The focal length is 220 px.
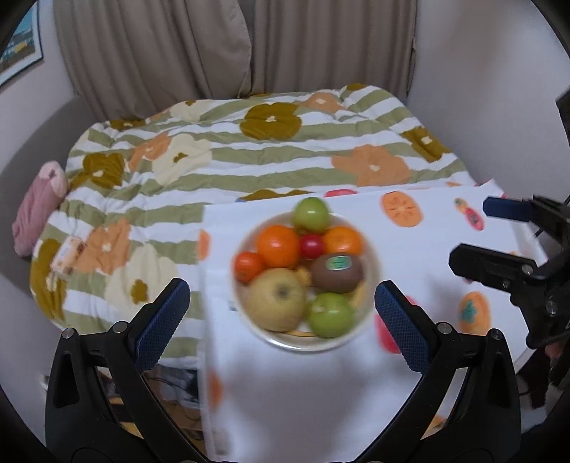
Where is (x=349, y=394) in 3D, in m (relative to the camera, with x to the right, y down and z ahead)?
(0.079, 0.209, 0.189)

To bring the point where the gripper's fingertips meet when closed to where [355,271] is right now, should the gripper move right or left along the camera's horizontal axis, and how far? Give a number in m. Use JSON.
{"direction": "right", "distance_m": 0.077}

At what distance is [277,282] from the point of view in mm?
221

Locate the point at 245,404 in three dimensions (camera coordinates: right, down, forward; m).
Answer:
(-0.044, 0.219, 0.185)

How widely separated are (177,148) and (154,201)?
0.255 meters

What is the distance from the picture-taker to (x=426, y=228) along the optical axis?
330mm

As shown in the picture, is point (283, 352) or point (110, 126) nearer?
point (283, 352)

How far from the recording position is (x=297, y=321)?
0.217m

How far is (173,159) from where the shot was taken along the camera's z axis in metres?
0.758

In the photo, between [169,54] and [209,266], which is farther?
[169,54]

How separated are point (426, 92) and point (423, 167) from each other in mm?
719

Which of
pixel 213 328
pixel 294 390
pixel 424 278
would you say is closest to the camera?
pixel 294 390

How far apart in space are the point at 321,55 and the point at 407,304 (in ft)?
4.395

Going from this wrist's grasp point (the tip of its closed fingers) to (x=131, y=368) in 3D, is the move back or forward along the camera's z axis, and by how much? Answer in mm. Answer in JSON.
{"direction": "back", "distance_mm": 88}

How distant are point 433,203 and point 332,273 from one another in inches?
11.80

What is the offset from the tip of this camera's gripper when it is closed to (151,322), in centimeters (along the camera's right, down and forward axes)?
(-5.2, 0.6, -6.3)

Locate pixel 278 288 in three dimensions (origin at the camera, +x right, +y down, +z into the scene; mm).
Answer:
(-5, 72, 217)

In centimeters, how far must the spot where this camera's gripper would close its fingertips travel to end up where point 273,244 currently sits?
13.4

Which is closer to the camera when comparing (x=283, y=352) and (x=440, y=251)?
(x=283, y=352)

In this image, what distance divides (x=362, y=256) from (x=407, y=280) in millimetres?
83

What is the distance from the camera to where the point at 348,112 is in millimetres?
925

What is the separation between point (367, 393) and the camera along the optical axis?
18.5 cm

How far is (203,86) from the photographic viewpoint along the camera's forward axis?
995 mm

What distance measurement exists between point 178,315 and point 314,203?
0.220 meters

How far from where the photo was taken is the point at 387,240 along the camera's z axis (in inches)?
12.59

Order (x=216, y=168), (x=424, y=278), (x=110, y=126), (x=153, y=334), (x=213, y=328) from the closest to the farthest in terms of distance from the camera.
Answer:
1. (x=153, y=334)
2. (x=213, y=328)
3. (x=424, y=278)
4. (x=216, y=168)
5. (x=110, y=126)

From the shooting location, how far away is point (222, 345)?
232mm
